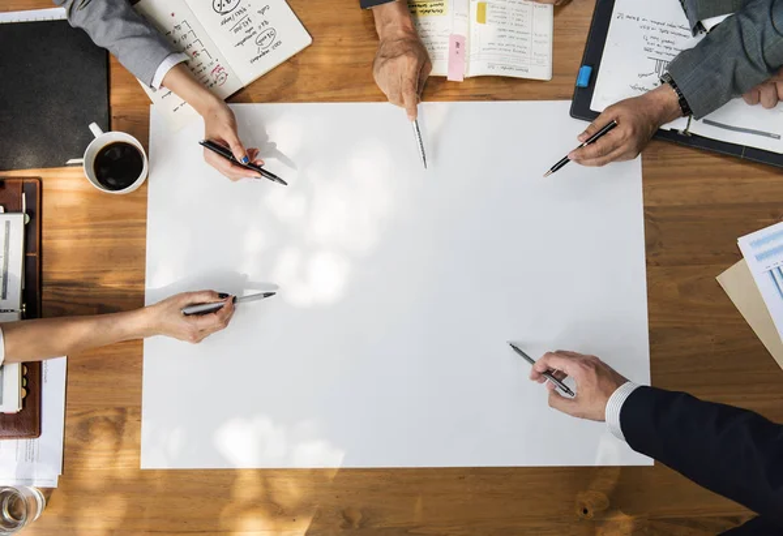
What distance is there between the white coffee cup at 97,149 and the large blank white paper at 392,290? (Unit: metres) Round it.
Answer:
0.5 meters
Can you estimate how far the shirt cuff at 617,407 is from the silver pen at 222,303? (Unit: metres) Round it.
Answer:
0.6 meters
How far back from the lens is the silver pen at 222,303? (Unit: metres) Round it.
Answer:
1.4 meters
Could you work out the distance between the coffee cup at 114,162 and the black pen at 236,162? (Unit: metres) Round it.
Answer:
0.2 meters
In this picture, how far from the camera is the shirt cuff at 617,407? (Unit: metres) Round it.
Answer:
1.3 meters
Let me know the depth of the black pen at 236,162. (Unit: metres) Round it.
Answer:
1.5 meters
